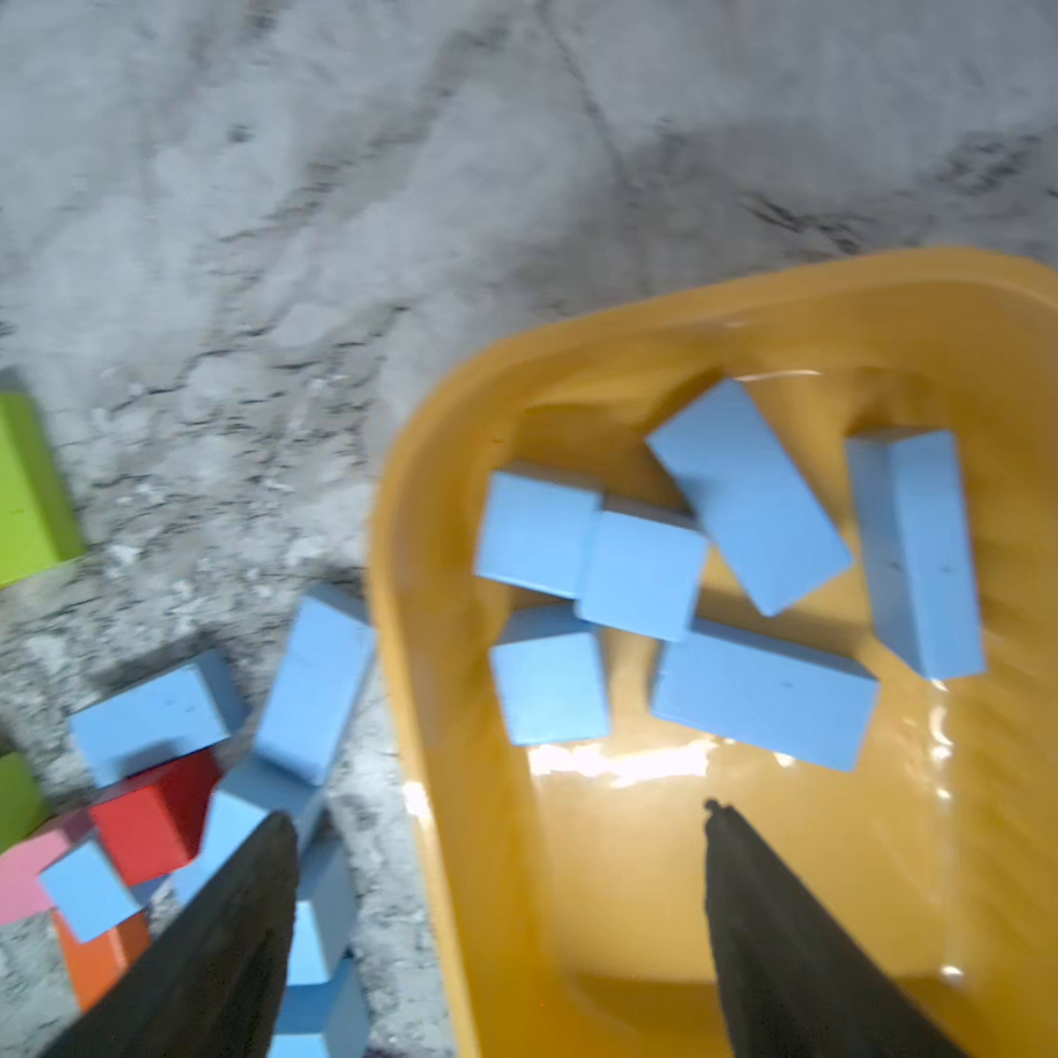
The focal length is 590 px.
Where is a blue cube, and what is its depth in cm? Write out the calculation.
Position in the image: (780, 696)
Opposite edges: (659, 664), (869, 721)
Span in pixels = sqrt((869 - 659)**2 + (721 - 664)**2) = 218 px
True span ~ 6.2 cm
Depth = focal length * true span / span in pixels = 590 * 6.2 / 218 = 16.8 cm
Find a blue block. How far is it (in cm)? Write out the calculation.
Position in the image: (763, 516)
Opposite edges: (689, 406), (811, 590)
Span in pixels = sqrt((811 - 689)**2 + (590 - 406)**2) = 221 px
True span ~ 6.0 cm
Depth = focal length * true span / span in pixels = 590 * 6.0 / 221 = 16.0 cm
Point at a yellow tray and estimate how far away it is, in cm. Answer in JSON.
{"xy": [1003, 853], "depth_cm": 17.0}
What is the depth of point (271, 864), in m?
0.08
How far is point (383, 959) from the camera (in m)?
0.23
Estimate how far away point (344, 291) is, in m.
0.20
